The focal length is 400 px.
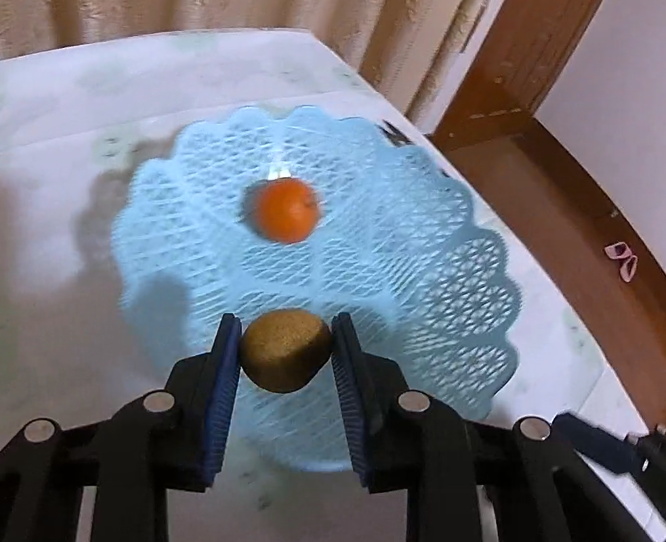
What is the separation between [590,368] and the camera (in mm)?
283

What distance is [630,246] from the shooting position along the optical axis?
1838mm

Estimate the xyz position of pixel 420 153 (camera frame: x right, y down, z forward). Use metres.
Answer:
(0.060, -0.077, 0.257)

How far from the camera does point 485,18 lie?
3.471 feet

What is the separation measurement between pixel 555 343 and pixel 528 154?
219.9 cm

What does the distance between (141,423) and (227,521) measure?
122 millimetres

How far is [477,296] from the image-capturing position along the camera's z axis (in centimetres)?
23.2

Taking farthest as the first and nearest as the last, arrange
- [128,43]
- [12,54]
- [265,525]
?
[12,54] > [128,43] > [265,525]

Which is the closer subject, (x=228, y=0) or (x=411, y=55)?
(x=228, y=0)

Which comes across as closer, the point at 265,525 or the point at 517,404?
the point at 265,525

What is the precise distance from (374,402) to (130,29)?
2.228 feet

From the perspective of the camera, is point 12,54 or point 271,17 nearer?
point 12,54

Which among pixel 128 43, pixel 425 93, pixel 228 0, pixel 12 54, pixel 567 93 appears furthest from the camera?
pixel 567 93

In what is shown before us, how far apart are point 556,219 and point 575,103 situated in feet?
2.22

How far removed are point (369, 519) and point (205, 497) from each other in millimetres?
81

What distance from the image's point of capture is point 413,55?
0.79m

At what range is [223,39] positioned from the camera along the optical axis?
361 mm

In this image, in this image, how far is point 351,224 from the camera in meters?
0.27

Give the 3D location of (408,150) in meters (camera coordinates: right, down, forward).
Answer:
(0.052, -0.079, 0.258)

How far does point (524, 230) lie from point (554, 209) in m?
0.39

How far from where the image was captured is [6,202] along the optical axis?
193 millimetres

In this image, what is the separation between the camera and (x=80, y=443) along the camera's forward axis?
0.07 meters

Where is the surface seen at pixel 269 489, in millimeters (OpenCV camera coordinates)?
(-27, 105, 171)
